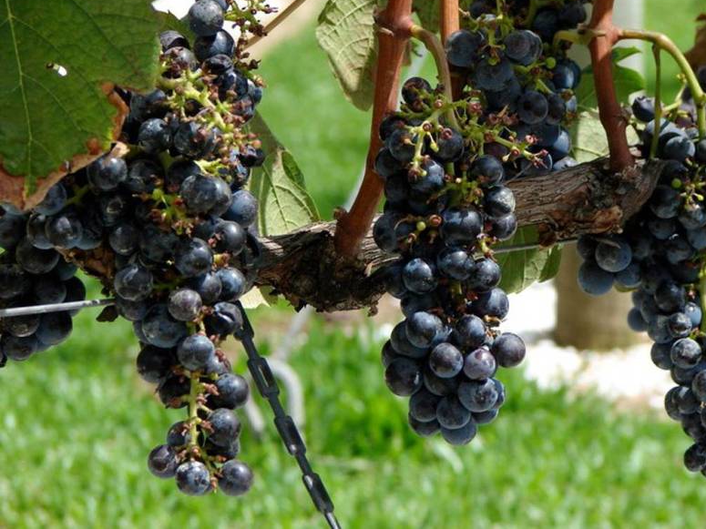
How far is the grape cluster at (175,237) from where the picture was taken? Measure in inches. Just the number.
23.8

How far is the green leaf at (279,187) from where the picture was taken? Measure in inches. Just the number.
29.4

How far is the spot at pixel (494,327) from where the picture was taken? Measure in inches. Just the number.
25.4

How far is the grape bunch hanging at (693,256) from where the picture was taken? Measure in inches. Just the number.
28.1

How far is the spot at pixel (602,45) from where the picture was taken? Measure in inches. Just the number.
28.3

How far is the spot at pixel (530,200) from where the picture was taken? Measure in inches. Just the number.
27.2

